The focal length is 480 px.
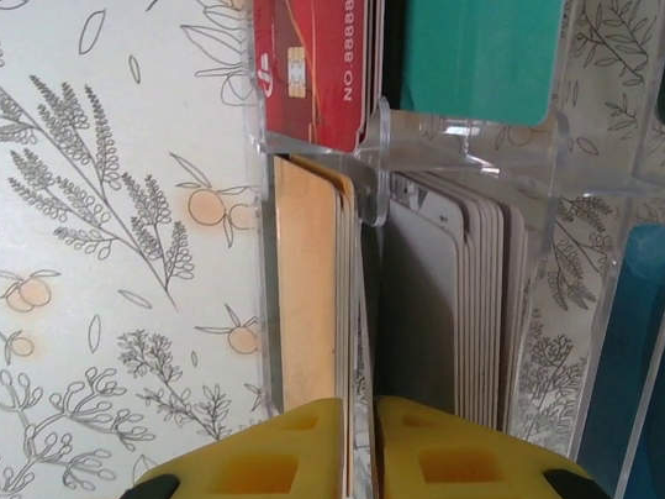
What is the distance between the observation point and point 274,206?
0.492 feet

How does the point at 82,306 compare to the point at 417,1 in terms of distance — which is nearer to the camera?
the point at 417,1

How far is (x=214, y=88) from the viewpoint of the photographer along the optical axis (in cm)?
13.6

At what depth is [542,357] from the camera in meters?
0.182

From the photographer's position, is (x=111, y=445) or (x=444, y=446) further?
(x=111, y=445)

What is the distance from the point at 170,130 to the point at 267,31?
0.133 feet

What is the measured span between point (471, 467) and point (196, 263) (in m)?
0.109

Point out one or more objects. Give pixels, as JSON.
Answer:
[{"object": "clear tray", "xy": [474, 151]}]

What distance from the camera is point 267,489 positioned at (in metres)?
0.073

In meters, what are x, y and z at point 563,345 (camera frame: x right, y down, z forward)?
(0.088, 0.037, 0.181)

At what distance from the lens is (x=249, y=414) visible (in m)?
0.177

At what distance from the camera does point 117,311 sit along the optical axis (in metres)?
0.158

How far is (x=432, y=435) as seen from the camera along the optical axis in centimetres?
7.4

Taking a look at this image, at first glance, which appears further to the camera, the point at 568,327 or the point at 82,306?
the point at 568,327

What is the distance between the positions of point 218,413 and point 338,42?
13.6cm

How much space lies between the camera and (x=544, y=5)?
2.90 inches

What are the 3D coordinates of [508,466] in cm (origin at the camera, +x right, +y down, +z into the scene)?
(2.4, 2.9, 6.4)

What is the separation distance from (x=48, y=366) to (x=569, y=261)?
0.182m
